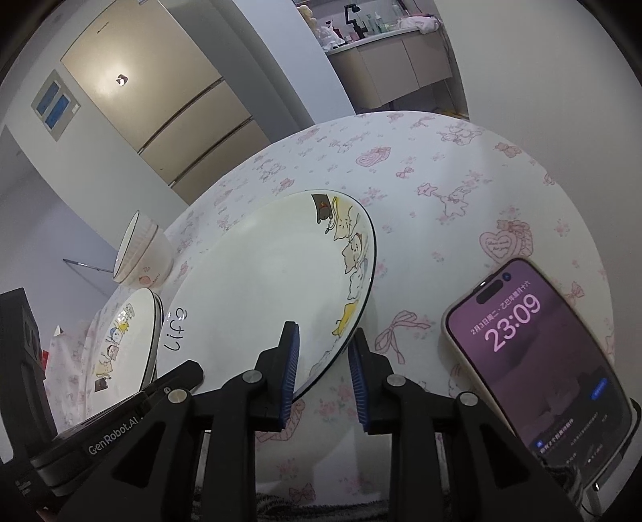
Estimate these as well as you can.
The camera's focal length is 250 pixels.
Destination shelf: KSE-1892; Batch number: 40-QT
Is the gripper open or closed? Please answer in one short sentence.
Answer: The gripper is open.
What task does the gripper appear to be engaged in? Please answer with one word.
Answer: Grasping
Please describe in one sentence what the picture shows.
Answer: The picture shows a black two-jawed gripper over a table with a pink-patterned white cloth, on which there are cartoon-decorated plates, a white bowl and a smartphone with its screen lit.
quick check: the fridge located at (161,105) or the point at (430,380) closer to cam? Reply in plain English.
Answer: Of the two, the fridge located at (161,105) and the point at (430,380), the one nearest the camera is the point at (430,380).
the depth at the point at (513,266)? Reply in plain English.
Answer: The point at (513,266) has a depth from the camera of 0.108 metres.
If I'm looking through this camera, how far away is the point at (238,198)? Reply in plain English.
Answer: Looking through the camera, the point at (238,198) is about 0.366 metres away.
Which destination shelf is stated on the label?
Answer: Shelf KSE-1892
